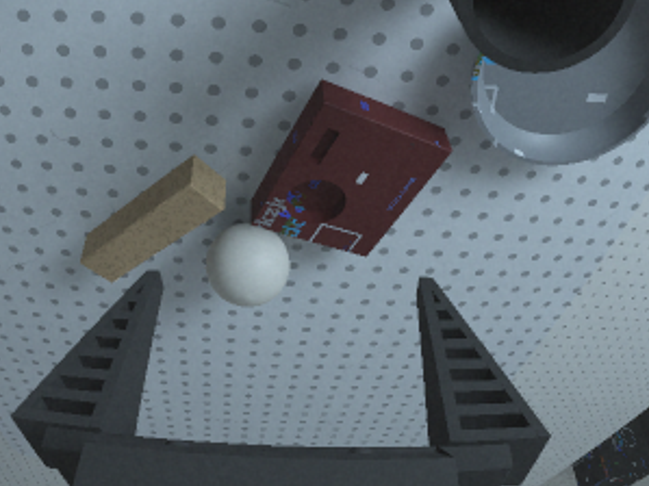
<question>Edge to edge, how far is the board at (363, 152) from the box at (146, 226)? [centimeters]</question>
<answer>Roughly 1.5cm</answer>
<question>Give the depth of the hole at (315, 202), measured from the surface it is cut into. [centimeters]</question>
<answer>Roughly 0.8cm</answer>
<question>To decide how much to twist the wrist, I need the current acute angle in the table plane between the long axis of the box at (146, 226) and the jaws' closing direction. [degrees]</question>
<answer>Roughly 37°</answer>
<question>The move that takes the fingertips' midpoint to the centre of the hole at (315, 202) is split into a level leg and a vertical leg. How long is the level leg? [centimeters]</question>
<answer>Roughly 5.5cm</answer>
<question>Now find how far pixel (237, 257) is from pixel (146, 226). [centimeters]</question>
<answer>Roughly 4.3cm</answer>
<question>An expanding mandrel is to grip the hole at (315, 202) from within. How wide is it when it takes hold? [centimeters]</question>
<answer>Roughly 2.7cm</answer>
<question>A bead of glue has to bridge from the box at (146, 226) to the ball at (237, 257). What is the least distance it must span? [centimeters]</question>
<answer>Roughly 1.4cm</answer>
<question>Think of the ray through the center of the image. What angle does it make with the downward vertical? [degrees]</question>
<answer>Roughly 49°</answer>
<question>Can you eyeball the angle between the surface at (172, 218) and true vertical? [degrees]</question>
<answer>Roughly 90°</answer>
